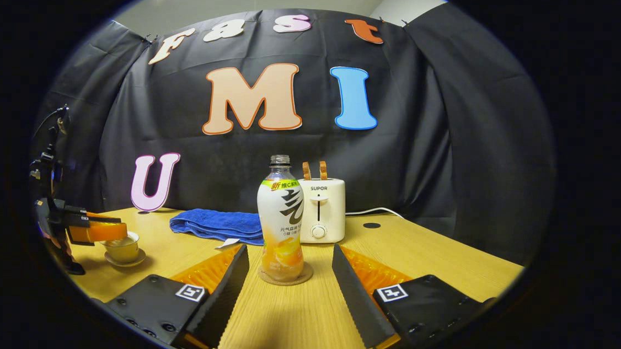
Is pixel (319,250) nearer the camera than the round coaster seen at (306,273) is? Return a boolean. false
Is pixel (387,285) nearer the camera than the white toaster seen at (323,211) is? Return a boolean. true
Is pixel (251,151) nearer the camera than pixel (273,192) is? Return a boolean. false
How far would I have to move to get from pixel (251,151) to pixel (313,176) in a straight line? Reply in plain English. approx 265 millimeters
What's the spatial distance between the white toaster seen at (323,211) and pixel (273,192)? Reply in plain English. Roughly 222 millimeters in a straight line.
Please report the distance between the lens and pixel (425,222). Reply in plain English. Roughly 607 millimeters.
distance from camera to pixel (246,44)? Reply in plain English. The camera is 581 millimeters from pixel (246,44).
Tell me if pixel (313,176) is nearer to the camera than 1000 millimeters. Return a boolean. true
